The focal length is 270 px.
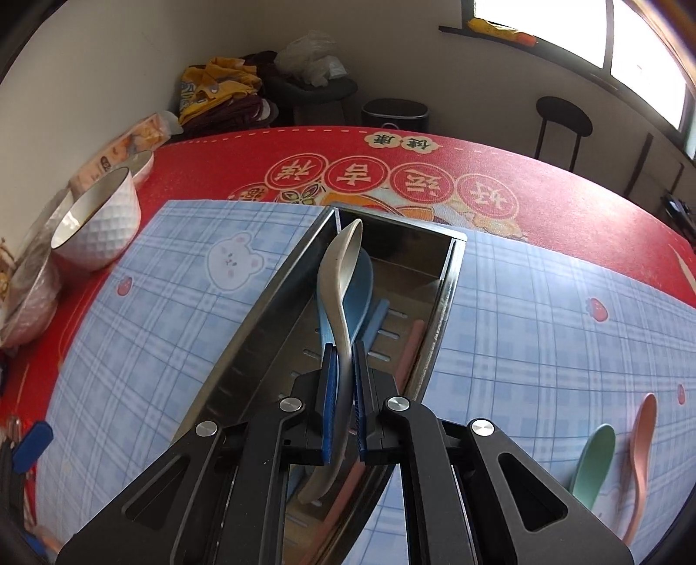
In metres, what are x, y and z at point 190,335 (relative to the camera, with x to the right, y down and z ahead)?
(-0.114, 0.035, 0.176)

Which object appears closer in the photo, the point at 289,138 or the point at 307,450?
the point at 307,450

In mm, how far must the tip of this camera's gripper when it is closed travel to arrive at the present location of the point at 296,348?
46

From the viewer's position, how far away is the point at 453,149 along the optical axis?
0.987ft

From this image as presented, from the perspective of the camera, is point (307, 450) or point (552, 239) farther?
point (552, 239)

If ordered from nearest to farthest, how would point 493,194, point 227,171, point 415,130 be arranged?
point 493,194 → point 227,171 → point 415,130

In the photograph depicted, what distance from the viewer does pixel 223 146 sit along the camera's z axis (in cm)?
37.2

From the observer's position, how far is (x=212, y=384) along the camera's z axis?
0.114 meters

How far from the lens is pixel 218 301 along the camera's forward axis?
19.1 cm

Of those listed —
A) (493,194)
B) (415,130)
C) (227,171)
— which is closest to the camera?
(493,194)

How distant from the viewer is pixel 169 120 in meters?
0.454

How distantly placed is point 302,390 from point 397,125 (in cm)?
88.4

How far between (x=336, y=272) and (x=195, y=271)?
0.155 meters

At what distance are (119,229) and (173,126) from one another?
43.6 cm

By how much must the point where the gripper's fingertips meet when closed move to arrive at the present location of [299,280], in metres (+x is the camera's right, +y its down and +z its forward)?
(-0.028, -0.041, 0.034)

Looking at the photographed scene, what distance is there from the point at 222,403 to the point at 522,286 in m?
0.217

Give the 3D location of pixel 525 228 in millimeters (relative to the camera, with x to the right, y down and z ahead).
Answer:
(175, -58, 210)

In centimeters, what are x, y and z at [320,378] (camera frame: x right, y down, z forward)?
(-0.8, 3.2, 9.2)

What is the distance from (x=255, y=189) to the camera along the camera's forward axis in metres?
0.277

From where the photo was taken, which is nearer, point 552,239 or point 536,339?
point 536,339

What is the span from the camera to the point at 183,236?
0.800 feet

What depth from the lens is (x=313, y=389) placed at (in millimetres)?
88

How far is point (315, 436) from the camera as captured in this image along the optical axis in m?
0.068

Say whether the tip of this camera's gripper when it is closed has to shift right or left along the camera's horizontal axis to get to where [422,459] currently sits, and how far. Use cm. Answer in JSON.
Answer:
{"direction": "right", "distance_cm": 1.8}

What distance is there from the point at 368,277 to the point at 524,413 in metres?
0.135

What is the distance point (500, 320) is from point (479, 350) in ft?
0.096

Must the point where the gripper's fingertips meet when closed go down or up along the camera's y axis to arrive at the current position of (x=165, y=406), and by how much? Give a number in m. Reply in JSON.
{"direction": "down", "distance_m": 0.045}
